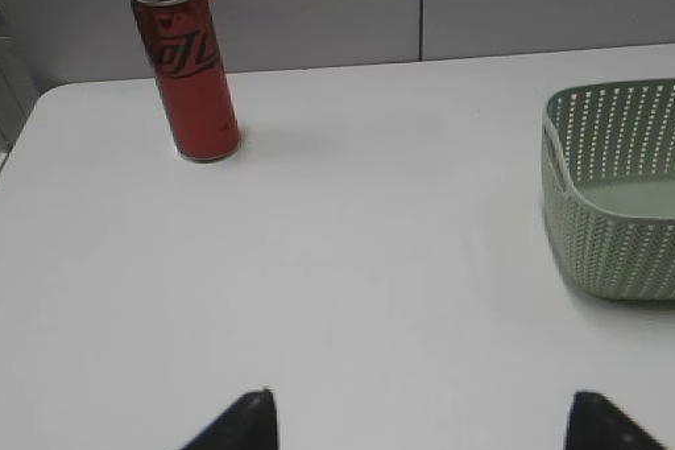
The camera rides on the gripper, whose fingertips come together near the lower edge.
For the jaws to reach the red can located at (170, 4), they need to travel 17.5 centimetres left, 8.6 centimetres up and 39.9 centimetres forward.
